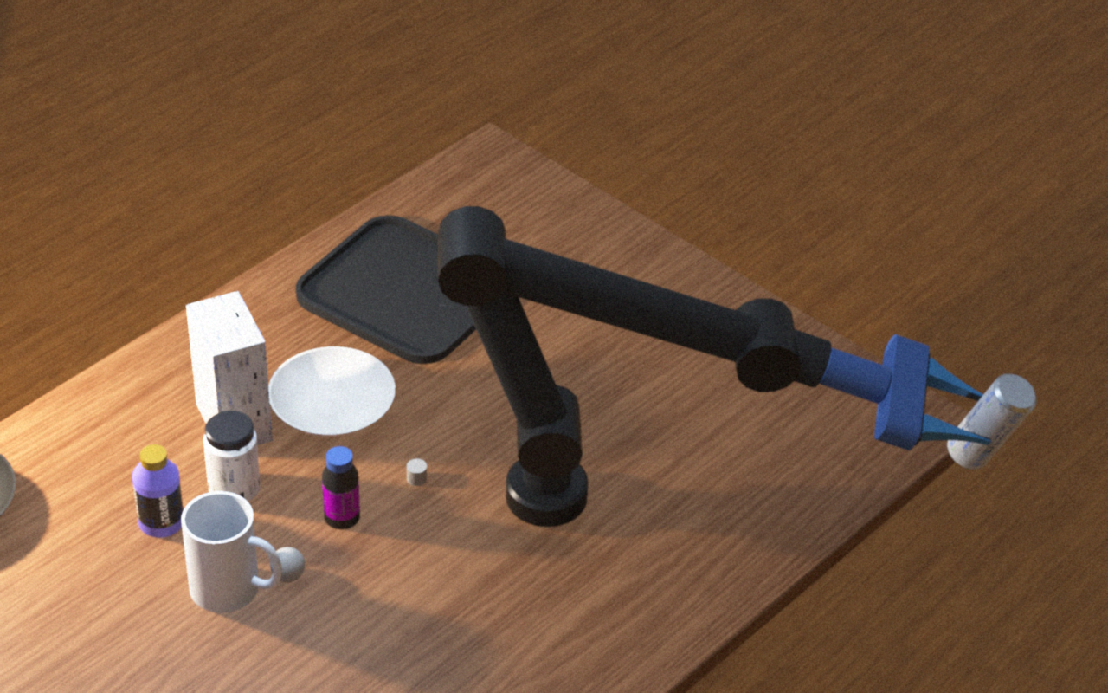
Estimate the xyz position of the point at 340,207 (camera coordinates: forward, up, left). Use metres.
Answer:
(4.303, 0.250, 0.384)

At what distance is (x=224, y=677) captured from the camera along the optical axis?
2.61 m

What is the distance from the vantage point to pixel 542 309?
120.98 inches

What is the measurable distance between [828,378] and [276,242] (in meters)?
1.72

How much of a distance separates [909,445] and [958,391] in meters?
0.11

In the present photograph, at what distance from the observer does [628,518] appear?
2.81 metres

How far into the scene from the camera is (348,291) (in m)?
3.08

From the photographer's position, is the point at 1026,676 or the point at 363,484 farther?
the point at 1026,676

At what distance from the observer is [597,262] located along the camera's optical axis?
10.318ft

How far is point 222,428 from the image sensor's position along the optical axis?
2748 mm

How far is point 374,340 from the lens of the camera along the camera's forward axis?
301.1cm

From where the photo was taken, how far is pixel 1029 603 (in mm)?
3649

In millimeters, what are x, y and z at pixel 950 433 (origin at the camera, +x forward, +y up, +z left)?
(2727, -99, -452)

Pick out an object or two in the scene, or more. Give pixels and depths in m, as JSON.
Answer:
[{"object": "bottle", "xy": [157, 493], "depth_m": 2.715}, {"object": "mug", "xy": [224, 553], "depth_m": 2.618}]

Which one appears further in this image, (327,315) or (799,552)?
(327,315)

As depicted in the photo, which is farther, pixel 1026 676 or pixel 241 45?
pixel 241 45

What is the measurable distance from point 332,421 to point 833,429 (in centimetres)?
61.2

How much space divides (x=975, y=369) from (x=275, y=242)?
1241 mm
